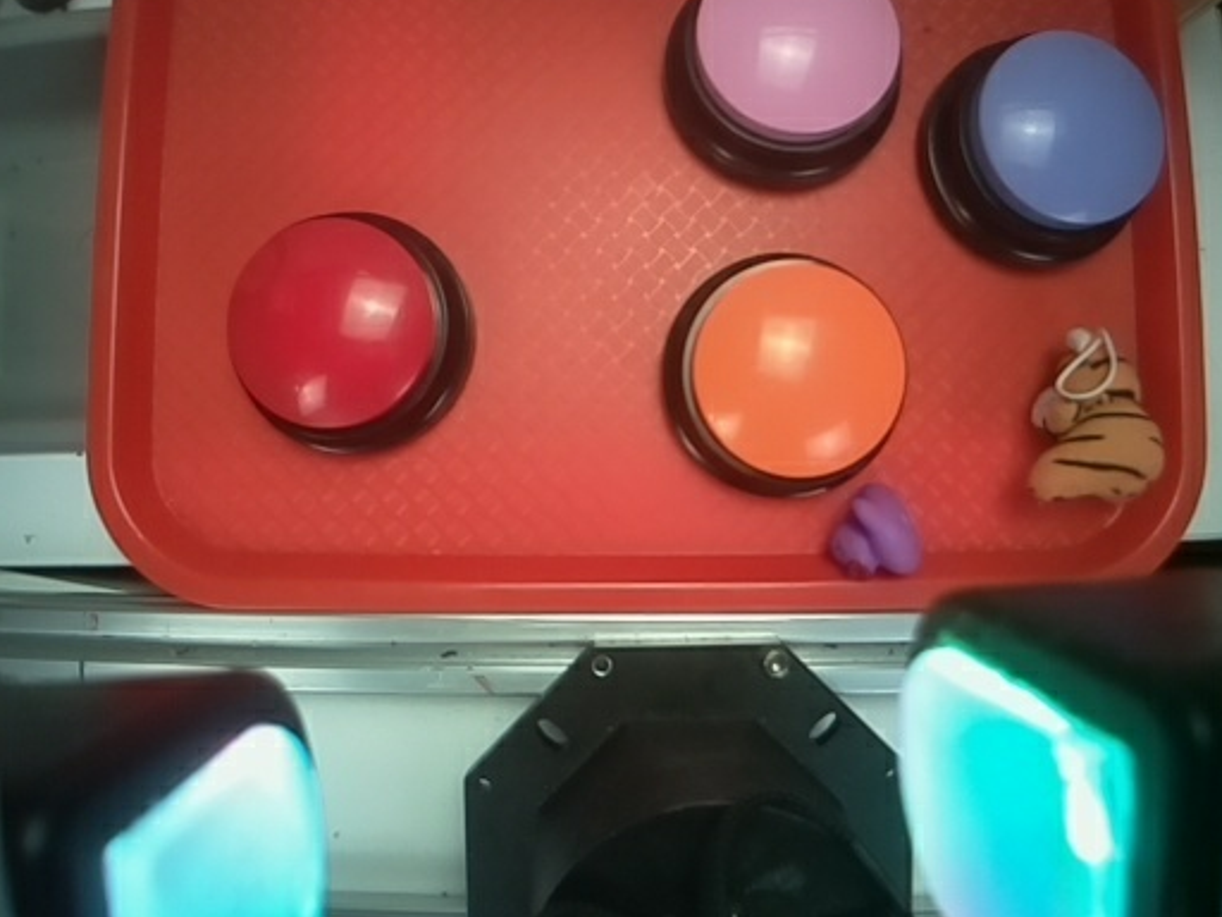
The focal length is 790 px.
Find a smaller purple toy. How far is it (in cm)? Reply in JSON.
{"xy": [877, 540], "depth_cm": 28.1}
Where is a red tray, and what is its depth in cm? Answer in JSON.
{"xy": [461, 87], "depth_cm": 30.1}
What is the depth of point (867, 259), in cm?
30.0
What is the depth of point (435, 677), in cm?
28.7
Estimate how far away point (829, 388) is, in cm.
26.7
